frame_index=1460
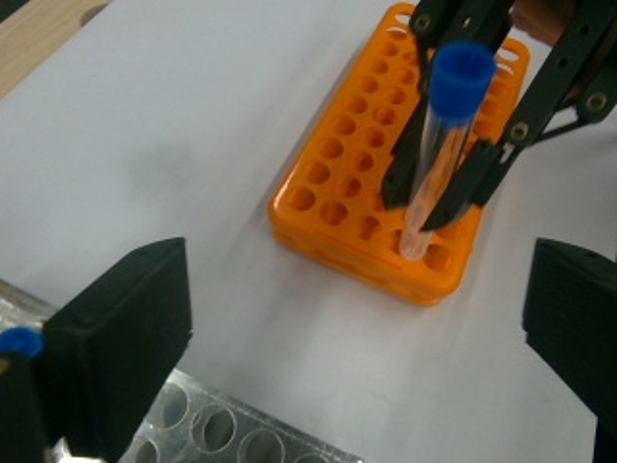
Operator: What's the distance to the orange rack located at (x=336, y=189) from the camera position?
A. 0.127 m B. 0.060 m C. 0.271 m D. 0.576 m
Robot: C. 0.271 m
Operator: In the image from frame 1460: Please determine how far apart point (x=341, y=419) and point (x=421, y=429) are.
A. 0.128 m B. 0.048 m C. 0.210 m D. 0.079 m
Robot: B. 0.048 m
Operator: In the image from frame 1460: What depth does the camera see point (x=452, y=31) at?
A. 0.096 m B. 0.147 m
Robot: B. 0.147 m
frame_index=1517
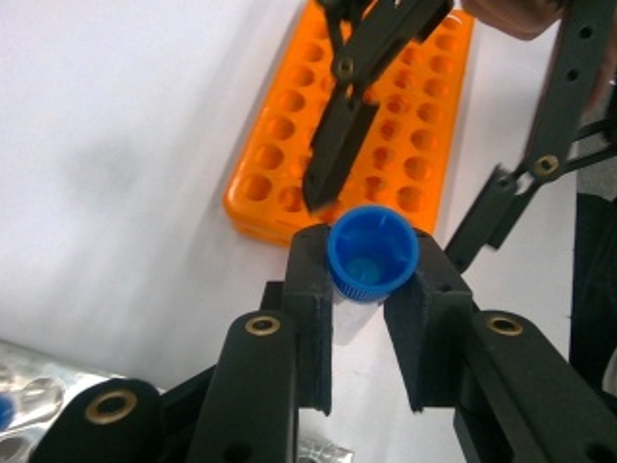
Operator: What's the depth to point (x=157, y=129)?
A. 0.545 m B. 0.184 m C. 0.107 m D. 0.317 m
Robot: D. 0.317 m
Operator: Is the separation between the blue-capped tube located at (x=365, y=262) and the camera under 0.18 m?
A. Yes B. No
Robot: A. Yes
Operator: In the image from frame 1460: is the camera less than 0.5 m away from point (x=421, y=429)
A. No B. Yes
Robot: B. Yes
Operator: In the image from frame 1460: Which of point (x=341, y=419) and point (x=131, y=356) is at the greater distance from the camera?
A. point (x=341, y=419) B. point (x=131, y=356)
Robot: A. point (x=341, y=419)
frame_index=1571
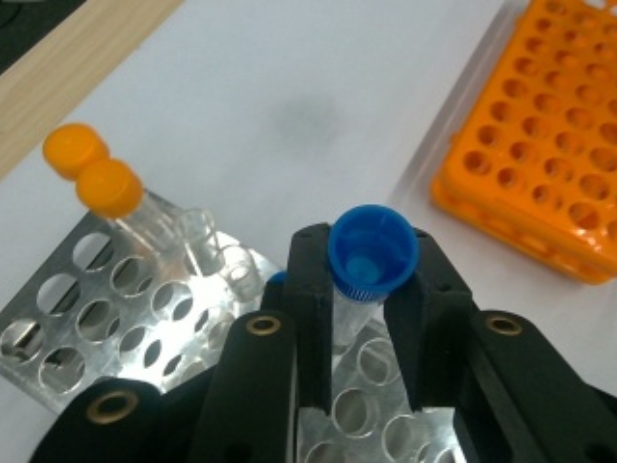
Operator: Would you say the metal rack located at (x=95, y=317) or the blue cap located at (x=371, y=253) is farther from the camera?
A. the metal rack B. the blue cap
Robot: A. the metal rack
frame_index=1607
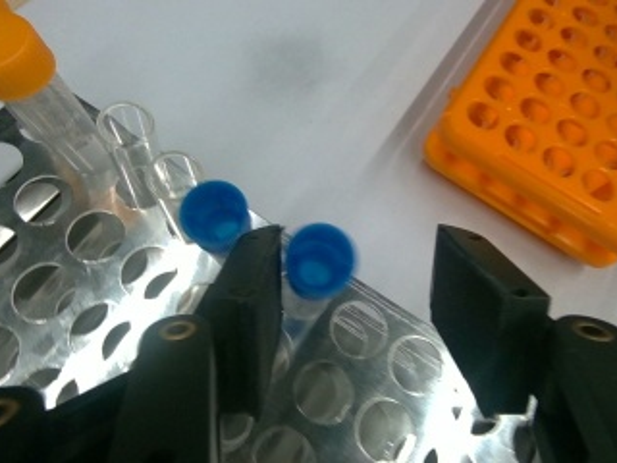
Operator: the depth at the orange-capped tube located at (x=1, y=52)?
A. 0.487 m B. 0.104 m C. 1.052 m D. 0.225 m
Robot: B. 0.104 m
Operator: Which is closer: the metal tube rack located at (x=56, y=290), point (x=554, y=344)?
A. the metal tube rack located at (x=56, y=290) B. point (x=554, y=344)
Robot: B. point (x=554, y=344)
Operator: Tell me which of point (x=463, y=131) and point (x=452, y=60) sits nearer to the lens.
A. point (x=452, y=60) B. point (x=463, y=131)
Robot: B. point (x=463, y=131)
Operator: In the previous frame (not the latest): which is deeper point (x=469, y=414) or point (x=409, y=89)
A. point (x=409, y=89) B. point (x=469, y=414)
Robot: A. point (x=409, y=89)
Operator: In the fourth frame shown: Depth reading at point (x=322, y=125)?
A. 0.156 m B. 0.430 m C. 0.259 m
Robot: C. 0.259 m
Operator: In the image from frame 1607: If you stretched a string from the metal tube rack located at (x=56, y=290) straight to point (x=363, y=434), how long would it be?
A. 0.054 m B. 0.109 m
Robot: B. 0.109 m
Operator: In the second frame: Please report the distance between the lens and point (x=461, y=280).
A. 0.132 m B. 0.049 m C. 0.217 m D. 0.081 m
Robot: D. 0.081 m
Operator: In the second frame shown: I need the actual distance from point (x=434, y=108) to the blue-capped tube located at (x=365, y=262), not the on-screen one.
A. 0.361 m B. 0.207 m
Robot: B. 0.207 m
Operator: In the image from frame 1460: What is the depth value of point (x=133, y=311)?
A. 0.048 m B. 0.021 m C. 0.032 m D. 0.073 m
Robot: D. 0.073 m
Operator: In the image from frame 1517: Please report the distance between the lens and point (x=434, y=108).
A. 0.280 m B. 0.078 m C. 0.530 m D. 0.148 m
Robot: A. 0.280 m
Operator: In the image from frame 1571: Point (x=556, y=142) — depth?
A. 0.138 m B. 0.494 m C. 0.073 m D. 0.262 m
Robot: D. 0.262 m
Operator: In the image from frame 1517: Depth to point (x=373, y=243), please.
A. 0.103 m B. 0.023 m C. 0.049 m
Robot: A. 0.103 m
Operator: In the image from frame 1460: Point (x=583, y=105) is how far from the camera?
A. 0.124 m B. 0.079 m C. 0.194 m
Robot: A. 0.124 m
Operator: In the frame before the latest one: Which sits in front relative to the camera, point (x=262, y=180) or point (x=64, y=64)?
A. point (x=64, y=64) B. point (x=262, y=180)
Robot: B. point (x=262, y=180)
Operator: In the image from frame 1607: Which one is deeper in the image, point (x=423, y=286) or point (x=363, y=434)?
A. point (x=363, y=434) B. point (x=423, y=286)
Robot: B. point (x=423, y=286)
